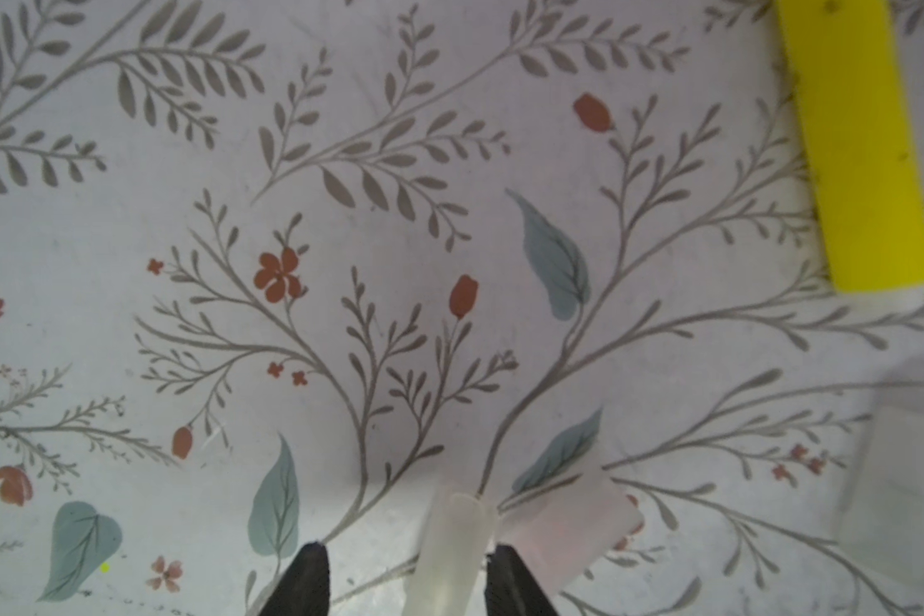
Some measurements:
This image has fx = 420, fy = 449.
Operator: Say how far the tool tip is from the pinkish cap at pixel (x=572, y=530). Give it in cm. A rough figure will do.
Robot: 5
